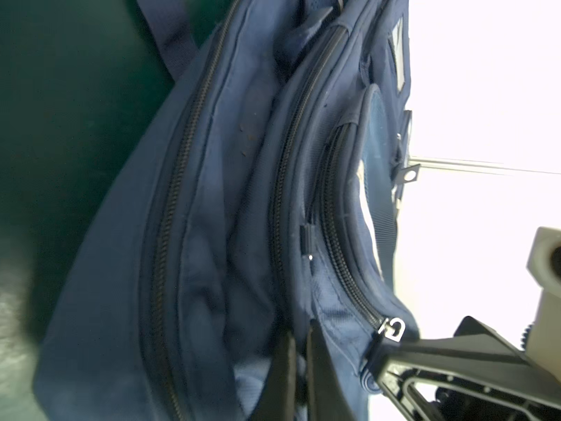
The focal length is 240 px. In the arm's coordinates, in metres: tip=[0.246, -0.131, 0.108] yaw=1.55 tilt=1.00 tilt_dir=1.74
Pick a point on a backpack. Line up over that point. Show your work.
Backpack: at (160, 338)
Where the gripper would land: (174, 267)
Gap right in the picture: about -0.038 m
Gap up in the picture: about 0.019 m, ignoring height (the point only appears below the landing spot because of the viewpoint)
Picture right, in the arm's axes = (cos(yaw), sin(yaw)) = (cos(1.55), sin(1.55)) = (0.021, 1.000)
Picture up, in the arm's axes = (-sin(yaw), cos(yaw)) = (-1.000, 0.021)
Move = gap right * picture right + gap up * picture up = -0.038 * (0.021, 1.000) + 0.019 * (-1.000, 0.021) = (-0.020, -0.038) m
Goal = tip + move = (0.246, -0.131) + (-0.020, -0.038) = (0.226, -0.169) m
Distance to move = sqrt((-0.020)^2 + (-0.038)^2) = 0.043 m
Already lined up (within 0.02 m)? 0.043 >= 0.02, so no
